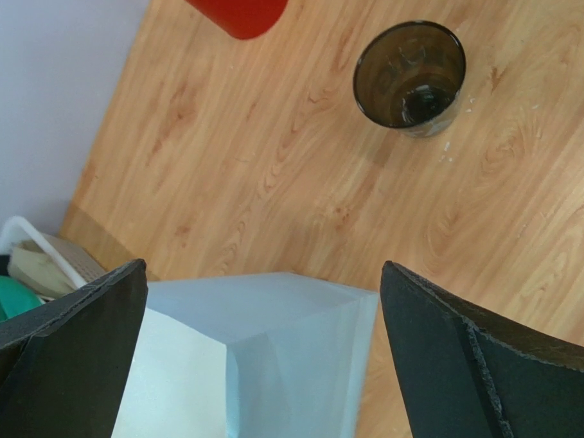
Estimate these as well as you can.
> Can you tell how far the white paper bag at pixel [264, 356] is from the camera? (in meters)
I'd estimate 0.226 meters.
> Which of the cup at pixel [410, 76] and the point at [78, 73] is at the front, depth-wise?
Closer: the cup at pixel [410, 76]
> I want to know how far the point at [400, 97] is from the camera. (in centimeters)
It's about 43.2 centimeters away.
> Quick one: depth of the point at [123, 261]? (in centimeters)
It's 60.4 centimeters away.
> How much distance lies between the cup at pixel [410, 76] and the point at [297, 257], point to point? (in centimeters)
The distance is about 22.4 centimeters.
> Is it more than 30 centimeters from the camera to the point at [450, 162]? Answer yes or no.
Yes.
